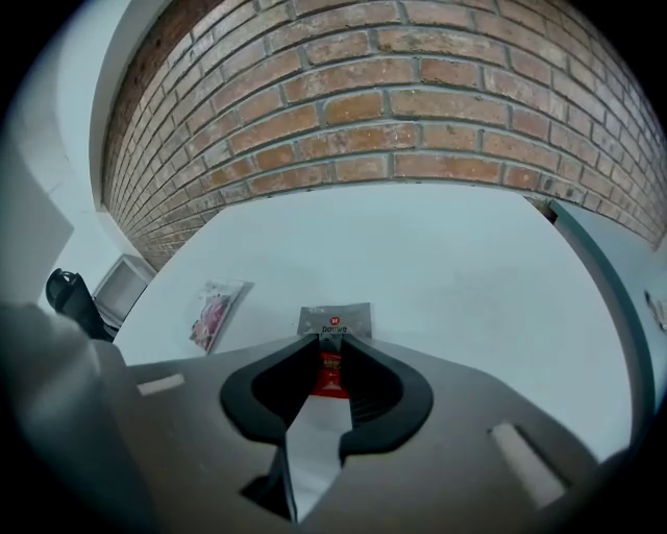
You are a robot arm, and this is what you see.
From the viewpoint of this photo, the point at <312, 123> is 24 cm away.
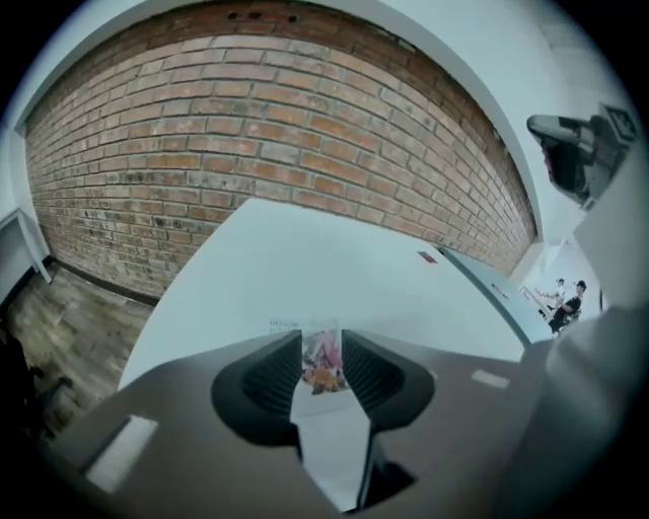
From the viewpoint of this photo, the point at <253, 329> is 14 cm away.
